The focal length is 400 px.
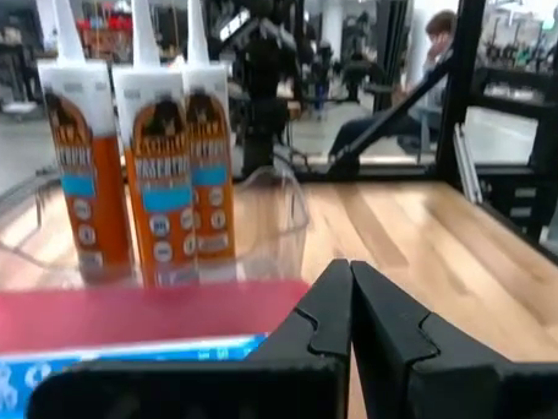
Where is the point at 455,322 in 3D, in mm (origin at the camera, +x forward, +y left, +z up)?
(375, -175, -112)

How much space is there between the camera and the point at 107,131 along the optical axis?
1.136 ft

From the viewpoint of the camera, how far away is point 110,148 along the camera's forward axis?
352mm

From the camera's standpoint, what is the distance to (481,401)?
36mm

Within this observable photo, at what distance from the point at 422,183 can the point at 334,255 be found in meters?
0.369

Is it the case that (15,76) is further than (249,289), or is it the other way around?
(15,76)

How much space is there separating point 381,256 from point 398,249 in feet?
0.112

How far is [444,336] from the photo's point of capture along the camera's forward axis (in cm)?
6.2

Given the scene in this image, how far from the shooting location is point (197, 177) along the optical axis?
383 millimetres

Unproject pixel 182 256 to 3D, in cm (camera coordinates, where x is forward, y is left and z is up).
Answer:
(35.3, 8.2, -4.1)

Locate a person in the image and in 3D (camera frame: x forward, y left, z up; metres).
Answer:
(439, 63), at (0.694, -0.292, 0.266)

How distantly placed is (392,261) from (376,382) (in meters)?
0.435

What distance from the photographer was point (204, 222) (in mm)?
403

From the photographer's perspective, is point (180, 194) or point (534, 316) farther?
point (534, 316)

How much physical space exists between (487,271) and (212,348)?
0.358 metres

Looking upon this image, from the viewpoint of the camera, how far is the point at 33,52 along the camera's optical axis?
511.4cm

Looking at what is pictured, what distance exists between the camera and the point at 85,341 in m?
0.321

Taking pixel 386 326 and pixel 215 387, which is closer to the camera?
pixel 215 387
